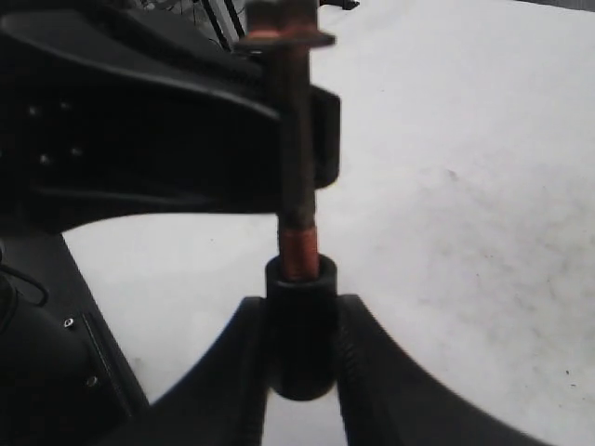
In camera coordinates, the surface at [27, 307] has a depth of 31.9 centimeters.
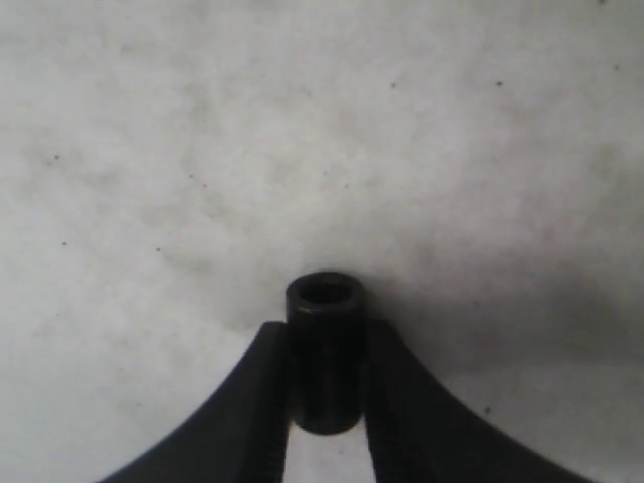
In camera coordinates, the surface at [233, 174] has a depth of 11.8 centimeters.
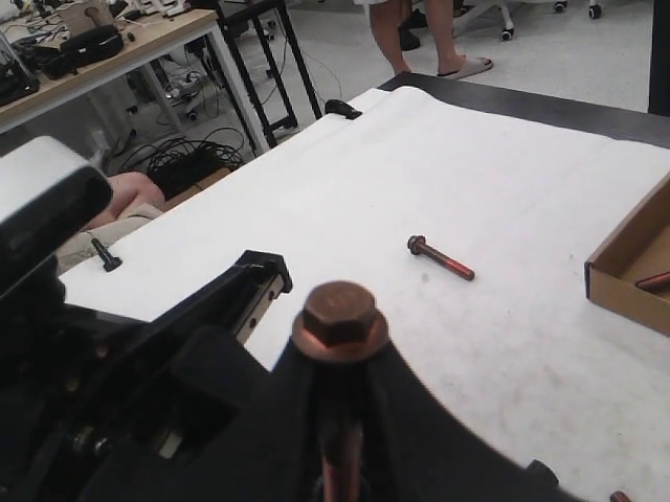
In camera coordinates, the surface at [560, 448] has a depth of 32.8 centimeters.
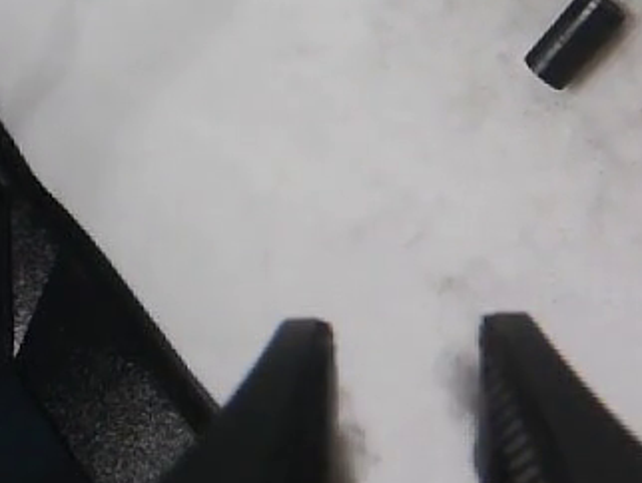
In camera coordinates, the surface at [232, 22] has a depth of 42.1 centimeters.
